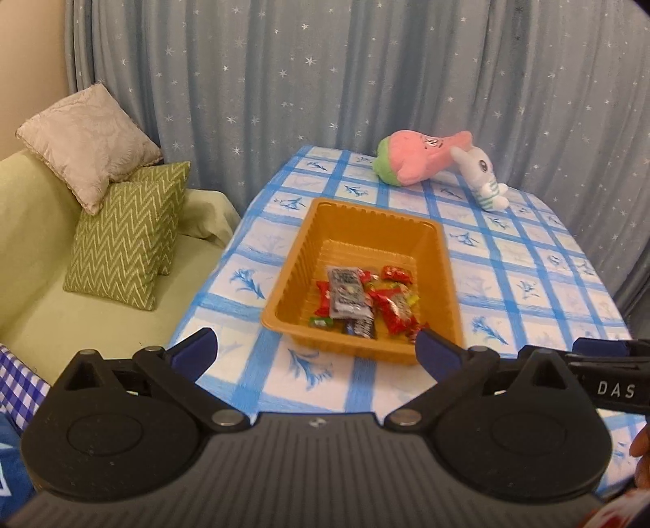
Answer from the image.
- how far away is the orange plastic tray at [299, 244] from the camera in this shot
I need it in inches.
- 15.6 in
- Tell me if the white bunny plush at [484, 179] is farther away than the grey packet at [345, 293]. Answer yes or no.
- Yes
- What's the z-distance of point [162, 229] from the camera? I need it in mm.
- 804 mm
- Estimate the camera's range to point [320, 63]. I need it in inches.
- 30.1 in
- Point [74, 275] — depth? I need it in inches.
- 28.6 in
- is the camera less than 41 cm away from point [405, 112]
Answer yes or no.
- No
